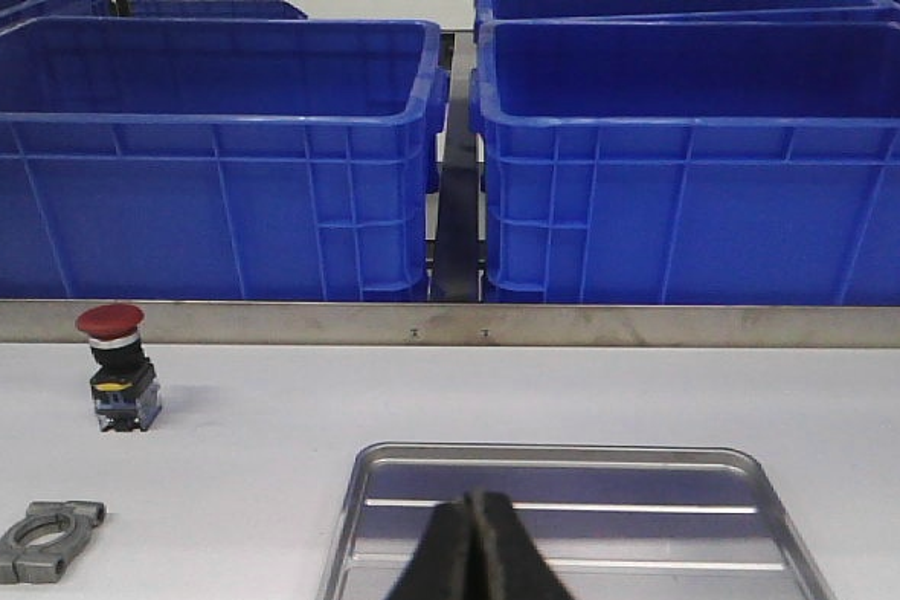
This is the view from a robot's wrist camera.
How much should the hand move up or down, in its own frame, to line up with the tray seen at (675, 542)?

16.1 cm down

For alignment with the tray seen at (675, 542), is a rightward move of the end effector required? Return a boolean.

true

